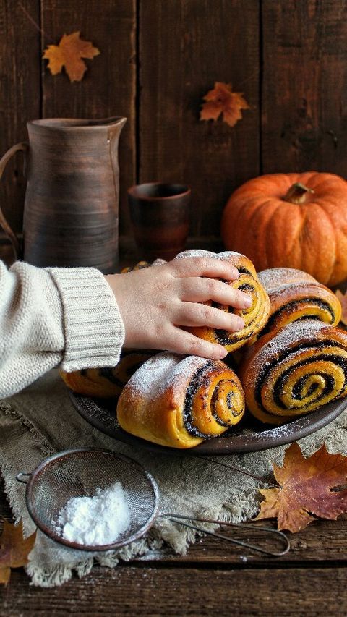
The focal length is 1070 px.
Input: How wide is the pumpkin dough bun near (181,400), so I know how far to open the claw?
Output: 7.4 centimeters
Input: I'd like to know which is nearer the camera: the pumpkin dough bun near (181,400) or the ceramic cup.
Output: The pumpkin dough bun
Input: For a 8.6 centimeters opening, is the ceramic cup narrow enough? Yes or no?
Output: Yes
